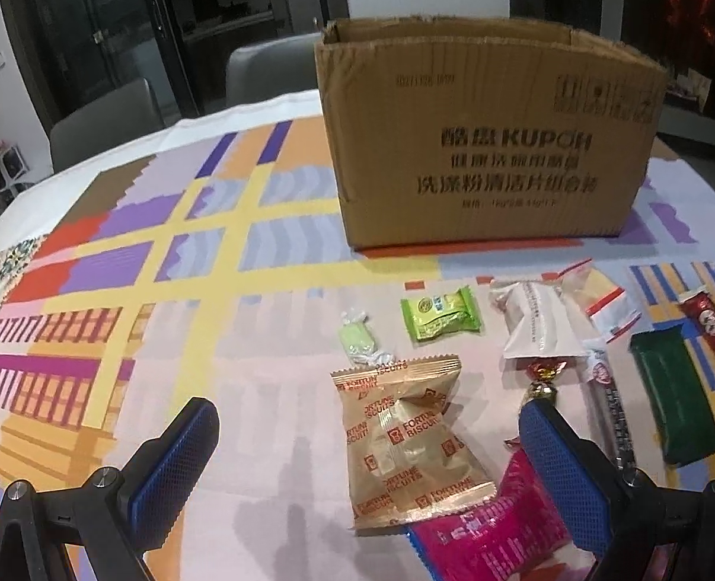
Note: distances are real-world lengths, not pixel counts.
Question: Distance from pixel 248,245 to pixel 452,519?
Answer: Pixel 452,519 and pixel 248,245 sit about 0.257 metres from each other.

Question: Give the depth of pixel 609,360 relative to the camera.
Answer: The distance between the lens and pixel 609,360 is 0.185 metres.

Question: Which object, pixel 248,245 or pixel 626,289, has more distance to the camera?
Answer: Comparing how far pixel 248,245 and pixel 626,289 are from the camera, the farther is pixel 248,245.

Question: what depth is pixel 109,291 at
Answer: The camera depth at pixel 109,291 is 0.295 metres.

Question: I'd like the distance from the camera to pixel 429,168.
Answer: Pixel 429,168 is at a depth of 0.216 metres.

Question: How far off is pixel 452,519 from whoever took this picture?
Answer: Measured from the camera, pixel 452,519 is 0.129 metres away.

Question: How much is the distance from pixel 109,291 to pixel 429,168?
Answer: Taking depth into account, pixel 109,291 and pixel 429,168 are 0.306 metres apart.

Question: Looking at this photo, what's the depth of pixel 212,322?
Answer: Pixel 212,322 is at a depth of 0.250 metres.

